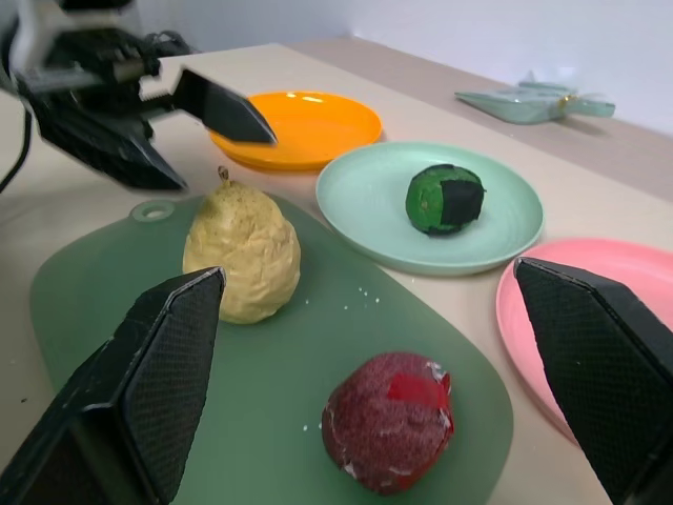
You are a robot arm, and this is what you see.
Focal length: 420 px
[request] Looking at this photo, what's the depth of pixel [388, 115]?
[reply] 546 mm
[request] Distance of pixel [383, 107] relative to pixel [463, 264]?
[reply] 349 mm
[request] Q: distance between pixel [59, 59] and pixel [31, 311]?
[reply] 157 mm
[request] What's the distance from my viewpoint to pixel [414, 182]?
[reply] 323 mm
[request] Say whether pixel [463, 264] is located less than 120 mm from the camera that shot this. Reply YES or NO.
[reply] NO
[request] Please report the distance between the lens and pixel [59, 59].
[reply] 198 mm
